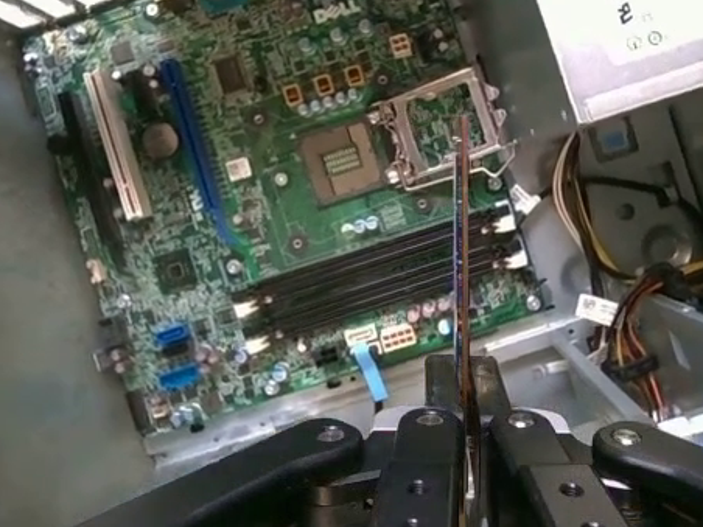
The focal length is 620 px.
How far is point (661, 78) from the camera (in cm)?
21.3
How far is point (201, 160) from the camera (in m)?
0.34
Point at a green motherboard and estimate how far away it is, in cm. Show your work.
Location: (251, 143)
Edge pixels: (79, 235), (497, 138)
Size in pixels = sqrt((497 - 79)^2 + (235 - 138)^2) = 429 px
Actual size ≈ 24.5 cm
Depth = focal length * actual size / size in pixels = 620 * 24.5 / 429 = 35.4 cm
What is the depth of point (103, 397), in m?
0.33
